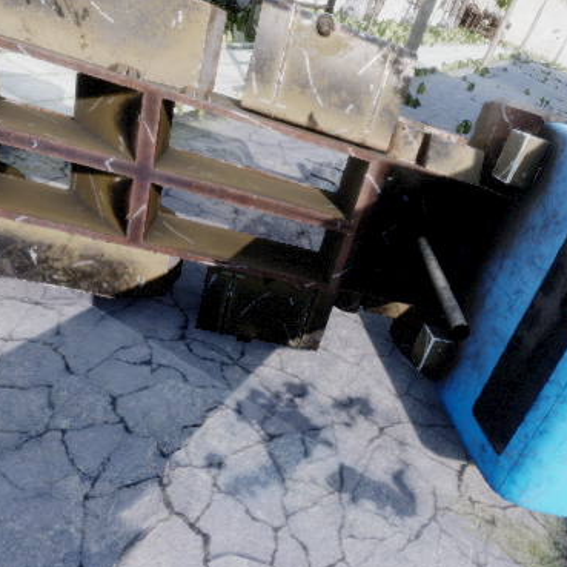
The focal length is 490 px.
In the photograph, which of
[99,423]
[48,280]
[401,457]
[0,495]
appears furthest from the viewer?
[48,280]

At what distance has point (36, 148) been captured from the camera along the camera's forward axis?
14.4ft

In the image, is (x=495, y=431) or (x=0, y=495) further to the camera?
(x=495, y=431)

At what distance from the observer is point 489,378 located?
4.25m

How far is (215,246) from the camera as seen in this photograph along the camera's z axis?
5.16 m

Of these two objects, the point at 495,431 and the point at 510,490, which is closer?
the point at 510,490

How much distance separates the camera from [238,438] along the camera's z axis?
4.37 meters

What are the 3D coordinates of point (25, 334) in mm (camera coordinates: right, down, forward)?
(-2339, 497, 4776)

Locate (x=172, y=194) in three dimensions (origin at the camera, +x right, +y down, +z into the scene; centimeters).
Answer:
(-160, -128, 773)

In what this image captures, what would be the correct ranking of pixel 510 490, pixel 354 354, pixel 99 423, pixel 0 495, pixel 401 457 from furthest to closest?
pixel 354 354
pixel 401 457
pixel 99 423
pixel 510 490
pixel 0 495

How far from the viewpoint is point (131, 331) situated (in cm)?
515

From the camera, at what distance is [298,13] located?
4225mm

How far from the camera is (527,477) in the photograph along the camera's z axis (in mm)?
3604

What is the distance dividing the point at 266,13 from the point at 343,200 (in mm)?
1807

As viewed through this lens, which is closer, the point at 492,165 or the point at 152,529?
the point at 152,529

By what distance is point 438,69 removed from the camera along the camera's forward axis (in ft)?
92.5

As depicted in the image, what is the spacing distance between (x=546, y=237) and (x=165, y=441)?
3.62 meters

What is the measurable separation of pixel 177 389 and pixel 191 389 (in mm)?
123

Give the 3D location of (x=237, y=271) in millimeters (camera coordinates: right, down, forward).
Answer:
(-442, -99, 5129)

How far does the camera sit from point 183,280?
239 inches

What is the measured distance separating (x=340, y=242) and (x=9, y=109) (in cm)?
320

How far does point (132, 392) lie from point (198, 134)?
261 inches

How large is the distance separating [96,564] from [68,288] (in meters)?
2.78
